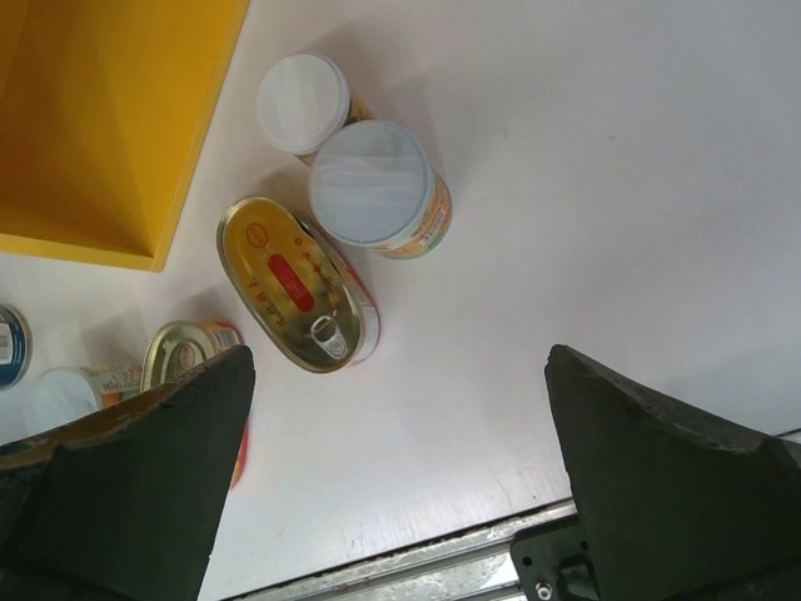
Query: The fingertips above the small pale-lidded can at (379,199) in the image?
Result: No.
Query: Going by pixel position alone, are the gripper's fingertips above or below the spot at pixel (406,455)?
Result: The gripper's fingertips appear above the spot at pixel (406,455) in the photo.
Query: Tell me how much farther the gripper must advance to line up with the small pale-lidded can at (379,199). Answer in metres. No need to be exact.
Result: Roughly 0.14 metres.
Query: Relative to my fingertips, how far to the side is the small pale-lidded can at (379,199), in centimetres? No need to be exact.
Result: Left 1 centimetre.
